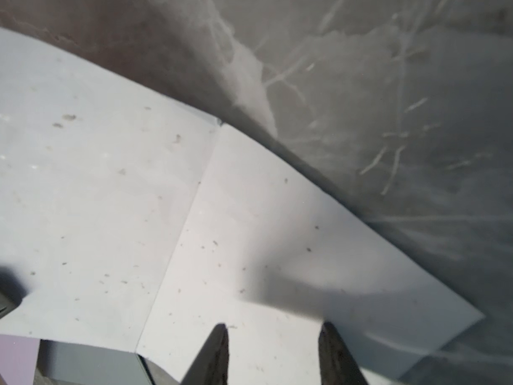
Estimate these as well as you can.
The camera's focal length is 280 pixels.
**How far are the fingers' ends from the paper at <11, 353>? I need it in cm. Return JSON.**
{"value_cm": 25.5}

